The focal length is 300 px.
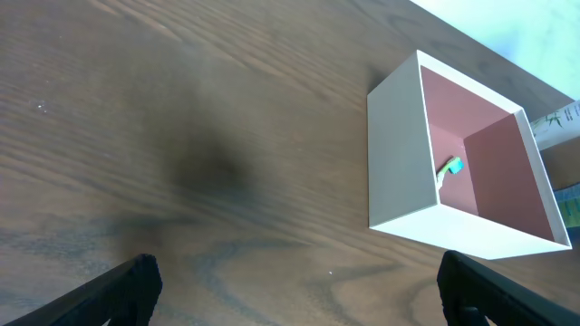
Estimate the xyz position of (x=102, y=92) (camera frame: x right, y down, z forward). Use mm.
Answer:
(-164, -61, 253)

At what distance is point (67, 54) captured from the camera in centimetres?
25.2

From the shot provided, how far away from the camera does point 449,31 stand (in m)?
0.61

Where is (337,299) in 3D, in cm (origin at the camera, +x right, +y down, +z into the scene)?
(4.2, 12.6, 27.0)

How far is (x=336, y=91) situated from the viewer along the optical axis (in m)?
0.38

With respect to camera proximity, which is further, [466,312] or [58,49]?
[58,49]

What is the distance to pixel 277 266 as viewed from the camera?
0.26 m

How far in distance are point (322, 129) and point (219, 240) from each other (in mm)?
173

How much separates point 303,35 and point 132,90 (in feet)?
0.77

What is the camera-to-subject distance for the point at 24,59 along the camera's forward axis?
236 millimetres

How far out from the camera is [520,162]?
37.0 cm

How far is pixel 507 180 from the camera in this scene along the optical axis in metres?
0.38

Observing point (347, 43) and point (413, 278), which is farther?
point (347, 43)

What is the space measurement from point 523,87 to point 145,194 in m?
0.80

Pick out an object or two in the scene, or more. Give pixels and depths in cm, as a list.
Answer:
- container (399, 154): 31.2 cm

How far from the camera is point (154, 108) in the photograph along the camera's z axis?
267 millimetres

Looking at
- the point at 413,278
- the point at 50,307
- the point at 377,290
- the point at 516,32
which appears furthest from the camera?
the point at 516,32

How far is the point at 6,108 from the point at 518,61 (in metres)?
0.89
